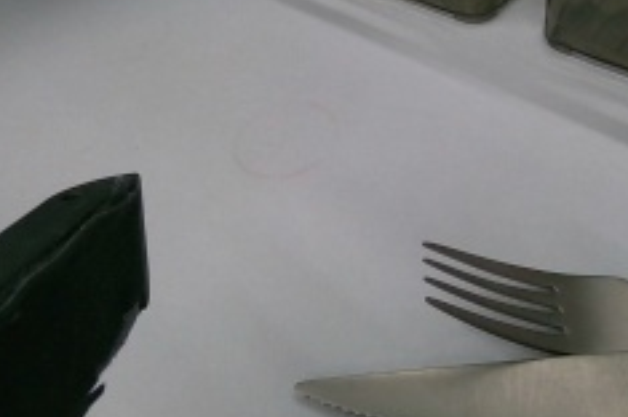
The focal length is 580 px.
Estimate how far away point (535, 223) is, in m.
0.173
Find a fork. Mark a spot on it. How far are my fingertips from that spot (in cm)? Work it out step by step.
Where the fingertips would meet: pixel (408, 194), depth ≈ 11.2 cm
Fork: pixel (594, 316), depth ≈ 14.9 cm
Forward = object depth - fingertip depth = 14.9 - 11.2 = 3.7 cm
Right of the fingertips ≈ 5.1 cm
Down from the fingertips ≈ 3.4 cm
Distance = √(forward² + right² + down²) = √(3.7² + 5.1² + 3.4²) = 7.2 cm
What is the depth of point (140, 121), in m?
0.239
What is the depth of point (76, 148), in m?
0.234
